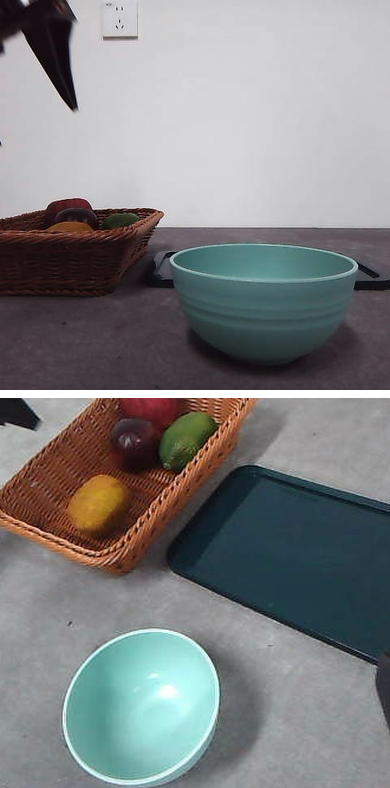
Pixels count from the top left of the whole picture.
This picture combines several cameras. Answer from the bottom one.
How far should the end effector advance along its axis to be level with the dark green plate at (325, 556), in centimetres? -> 35.6cm
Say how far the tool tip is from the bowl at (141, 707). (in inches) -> 13.2in
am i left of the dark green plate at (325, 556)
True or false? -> true
